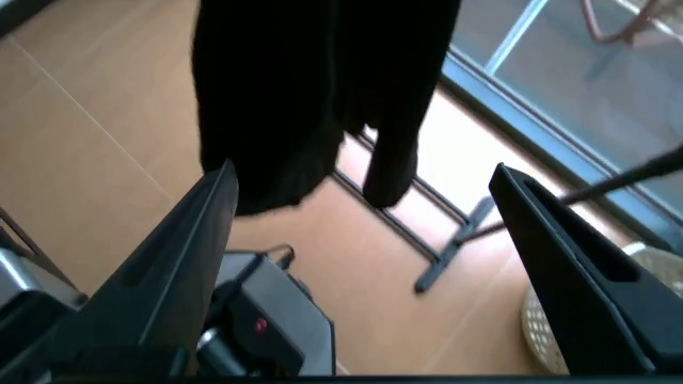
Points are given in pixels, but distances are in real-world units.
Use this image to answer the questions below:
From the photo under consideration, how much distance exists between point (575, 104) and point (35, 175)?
1.774 m

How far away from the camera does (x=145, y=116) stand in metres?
1.237

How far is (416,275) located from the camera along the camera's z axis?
43.81 inches

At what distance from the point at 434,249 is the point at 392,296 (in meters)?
0.207

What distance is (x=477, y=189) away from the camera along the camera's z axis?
1187 millimetres

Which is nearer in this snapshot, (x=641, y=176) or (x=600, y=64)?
(x=641, y=176)

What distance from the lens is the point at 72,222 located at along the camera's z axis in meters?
1.115

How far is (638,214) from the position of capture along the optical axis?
1.132 m

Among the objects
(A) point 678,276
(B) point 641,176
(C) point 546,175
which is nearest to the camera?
(B) point 641,176

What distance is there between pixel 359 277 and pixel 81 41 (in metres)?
1.373

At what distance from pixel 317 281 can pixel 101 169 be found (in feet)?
2.718

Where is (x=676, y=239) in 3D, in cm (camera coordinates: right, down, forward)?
(109.5, 15.5, 110.1)

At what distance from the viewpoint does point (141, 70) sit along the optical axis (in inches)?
50.79

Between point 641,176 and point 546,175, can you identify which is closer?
point 641,176

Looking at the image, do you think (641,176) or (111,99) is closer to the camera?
(641,176)

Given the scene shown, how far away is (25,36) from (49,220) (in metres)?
0.752

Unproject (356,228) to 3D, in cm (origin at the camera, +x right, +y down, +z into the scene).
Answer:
(6.4, 12.4, 115.0)

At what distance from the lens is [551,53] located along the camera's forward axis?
1.004 m

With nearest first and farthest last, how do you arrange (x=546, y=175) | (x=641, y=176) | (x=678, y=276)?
(x=641, y=176) < (x=678, y=276) < (x=546, y=175)

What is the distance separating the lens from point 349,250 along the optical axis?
1.131 metres

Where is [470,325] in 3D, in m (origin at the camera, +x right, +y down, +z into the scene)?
(0.418, 0.423, 1.081)

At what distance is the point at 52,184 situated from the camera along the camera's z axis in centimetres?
114.3

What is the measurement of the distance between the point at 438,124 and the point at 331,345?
33.02 inches
